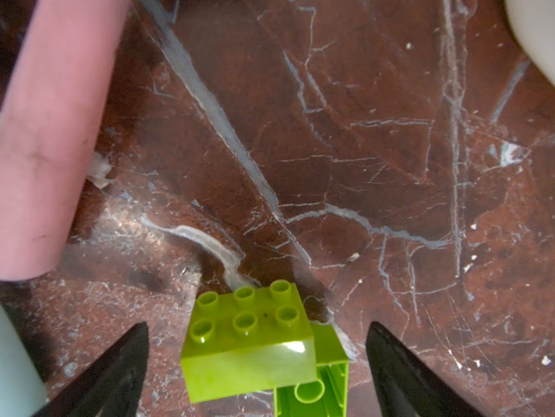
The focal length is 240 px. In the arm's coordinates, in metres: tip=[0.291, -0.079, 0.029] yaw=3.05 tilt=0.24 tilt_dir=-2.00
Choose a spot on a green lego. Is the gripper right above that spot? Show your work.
Green lego: pixel (249, 348)
Where the gripper would land: (254, 339)
Error right in the picture: about -0.002 m
Error up in the picture: about 0.003 m
Picture right, in the arm's axes = (cos(yaw), sin(yaw)) = (cos(3.05), sin(3.05)) = (-0.996, 0.091)
Picture up, in the arm's axes = (-sin(yaw), cos(yaw)) = (-0.091, -0.996)
Move = error right * picture right + error up * picture up = -0.002 * (-0.996, 0.091) + 0.003 * (-0.091, -0.996) = (0.002, -0.003) m
Target = tip + move = (0.291, -0.079) + (0.002, -0.003) = (0.293, -0.082) m
Distance to move = sqrt(0.002^2 + (-0.003)^2) = 0.004 m
Lined up (within 0.02 m)? 0.004 < 0.02, so yes
